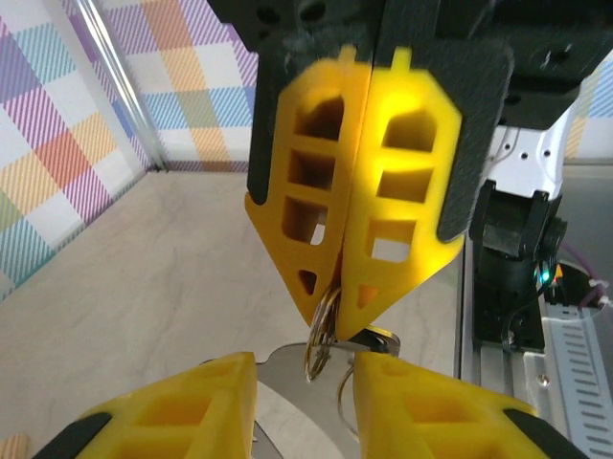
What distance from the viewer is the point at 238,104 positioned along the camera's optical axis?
0.809 meters

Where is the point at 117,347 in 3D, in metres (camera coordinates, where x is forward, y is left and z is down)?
(0.506, 0.249, 0.159)

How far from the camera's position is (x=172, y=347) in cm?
48.9

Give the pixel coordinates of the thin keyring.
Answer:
(321, 335)

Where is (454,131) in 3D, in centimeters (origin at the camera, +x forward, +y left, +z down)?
(7.4, -3.0, -2.0)

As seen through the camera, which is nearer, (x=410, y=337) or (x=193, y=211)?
(x=410, y=337)

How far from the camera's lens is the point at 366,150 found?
0.260 ft

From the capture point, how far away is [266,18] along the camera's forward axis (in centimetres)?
10.1

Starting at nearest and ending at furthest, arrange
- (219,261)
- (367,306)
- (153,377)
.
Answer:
(367,306), (153,377), (219,261)

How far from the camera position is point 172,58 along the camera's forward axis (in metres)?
0.788

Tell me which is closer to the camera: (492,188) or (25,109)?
(492,188)

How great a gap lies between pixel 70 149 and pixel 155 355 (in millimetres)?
512

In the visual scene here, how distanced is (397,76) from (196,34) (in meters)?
0.787

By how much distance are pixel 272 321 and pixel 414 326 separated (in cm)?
17.9

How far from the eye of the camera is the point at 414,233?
0.080 m

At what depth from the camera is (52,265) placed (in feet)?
2.247

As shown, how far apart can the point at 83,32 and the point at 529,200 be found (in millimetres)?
864

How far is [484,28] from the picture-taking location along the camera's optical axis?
0.071 metres
